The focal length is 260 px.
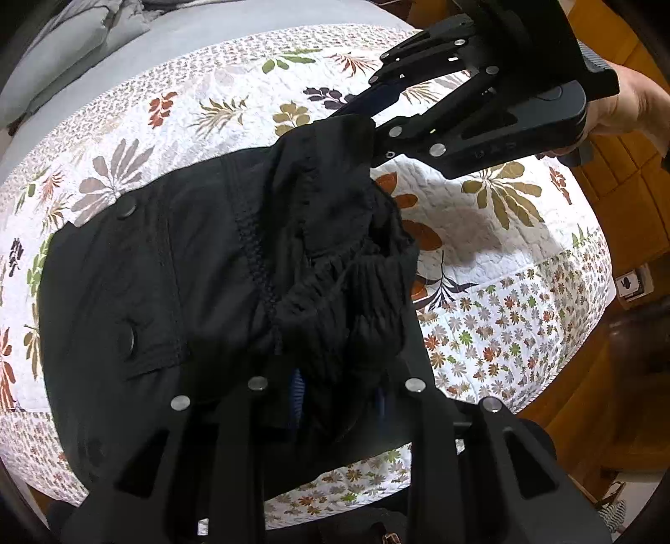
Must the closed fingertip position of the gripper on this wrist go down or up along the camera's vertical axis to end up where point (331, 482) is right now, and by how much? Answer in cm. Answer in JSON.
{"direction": "down", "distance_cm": 13.7}

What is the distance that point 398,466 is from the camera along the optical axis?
0.168 metres

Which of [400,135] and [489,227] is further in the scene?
[489,227]

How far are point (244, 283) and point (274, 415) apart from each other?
2.78 inches

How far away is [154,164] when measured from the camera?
0.241 m

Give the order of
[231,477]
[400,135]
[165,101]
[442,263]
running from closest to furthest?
1. [231,477]
2. [400,135]
3. [442,263]
4. [165,101]

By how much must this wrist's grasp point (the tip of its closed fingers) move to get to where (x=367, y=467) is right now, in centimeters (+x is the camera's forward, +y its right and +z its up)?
(3.4, 2.5, -12.2)

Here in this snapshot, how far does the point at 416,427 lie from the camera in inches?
2.44

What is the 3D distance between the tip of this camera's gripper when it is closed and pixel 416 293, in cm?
10.7

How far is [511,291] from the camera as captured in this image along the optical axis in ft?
0.715

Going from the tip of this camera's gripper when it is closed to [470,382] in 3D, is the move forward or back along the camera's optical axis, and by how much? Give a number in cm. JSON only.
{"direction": "forward", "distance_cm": 5.8}

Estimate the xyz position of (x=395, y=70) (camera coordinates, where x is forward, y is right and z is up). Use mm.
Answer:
(120, 36, 127)

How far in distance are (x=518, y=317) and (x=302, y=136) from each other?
25.1 cm

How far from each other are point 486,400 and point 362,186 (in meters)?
0.105

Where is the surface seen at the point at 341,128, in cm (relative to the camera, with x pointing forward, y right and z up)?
(11.9, 0.3, 7.6)

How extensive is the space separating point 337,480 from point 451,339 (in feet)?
0.508

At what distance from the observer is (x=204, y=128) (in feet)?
0.839

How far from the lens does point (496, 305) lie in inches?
8.37

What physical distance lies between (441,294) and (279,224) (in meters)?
0.155

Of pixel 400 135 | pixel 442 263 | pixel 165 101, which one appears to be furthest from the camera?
pixel 165 101

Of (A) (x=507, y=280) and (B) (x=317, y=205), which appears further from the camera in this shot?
(A) (x=507, y=280)

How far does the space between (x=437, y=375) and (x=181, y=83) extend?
0.567m

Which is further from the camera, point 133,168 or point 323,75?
point 323,75

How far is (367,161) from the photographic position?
0.389ft

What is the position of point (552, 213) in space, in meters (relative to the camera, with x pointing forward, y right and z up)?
(0.259, 0.305, 0.087)

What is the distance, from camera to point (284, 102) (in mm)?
271

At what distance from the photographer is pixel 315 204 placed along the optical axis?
0.120 m
